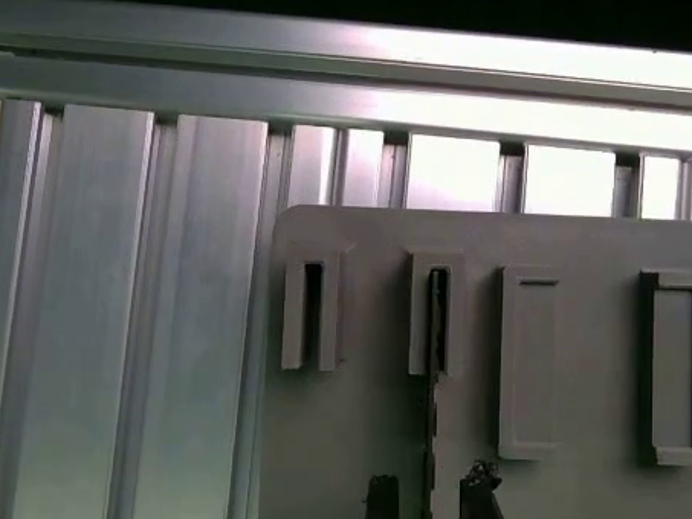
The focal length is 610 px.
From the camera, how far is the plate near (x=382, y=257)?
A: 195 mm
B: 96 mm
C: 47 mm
A
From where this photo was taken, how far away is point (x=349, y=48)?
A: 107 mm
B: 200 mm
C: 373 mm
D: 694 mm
B
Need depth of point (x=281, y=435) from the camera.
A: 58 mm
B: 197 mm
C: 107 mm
B
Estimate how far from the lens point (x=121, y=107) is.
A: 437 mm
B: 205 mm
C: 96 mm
B
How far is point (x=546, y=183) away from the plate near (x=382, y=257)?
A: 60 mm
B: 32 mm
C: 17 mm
A
